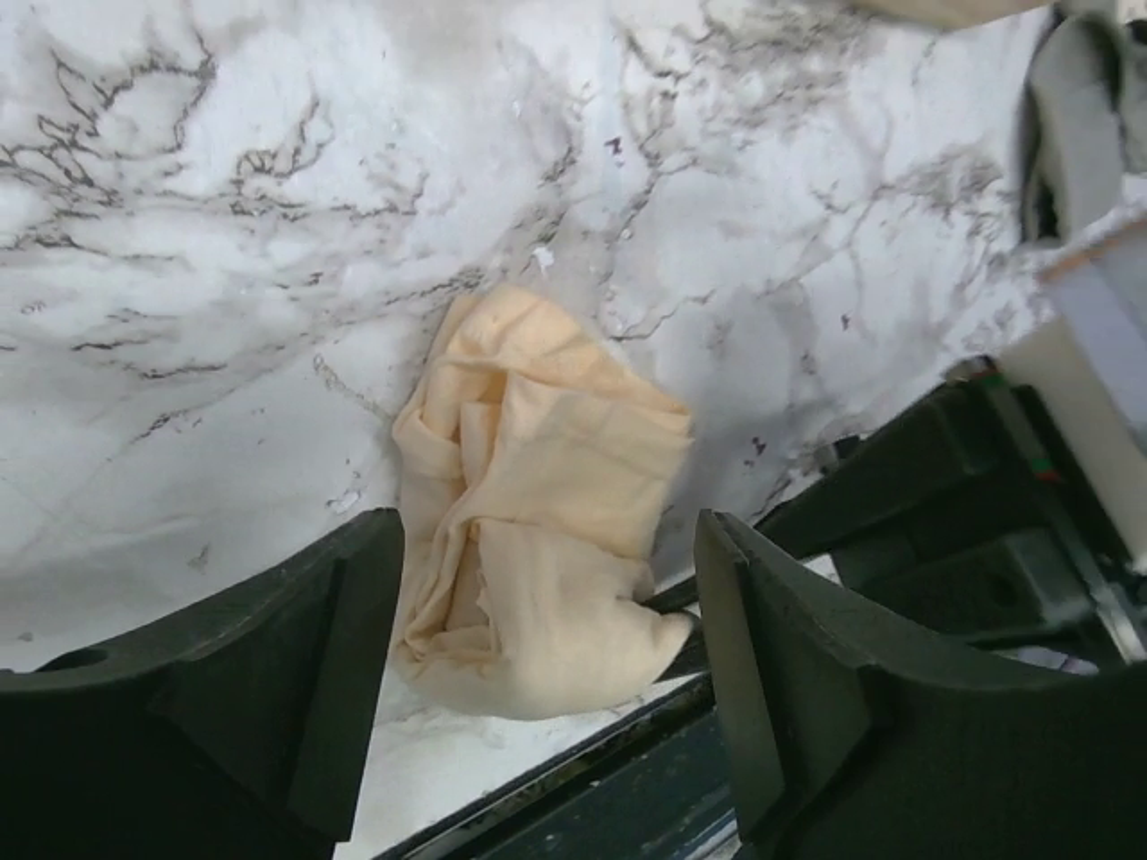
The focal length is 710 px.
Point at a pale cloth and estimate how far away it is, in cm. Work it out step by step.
Location: (543, 455)
Edges: (540, 717), (546, 302)
Span in pixels = √((546 - 540)² + (717 - 302)²) = 415 px
True span ≈ 11.5 cm
Depth = focal length × true span / span in pixels = 710 × 11.5 / 415 = 19.7 cm
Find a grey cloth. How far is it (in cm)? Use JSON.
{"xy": [1088, 70], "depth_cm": 41.1}
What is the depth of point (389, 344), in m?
0.193
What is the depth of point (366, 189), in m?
0.183
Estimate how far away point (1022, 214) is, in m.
0.424
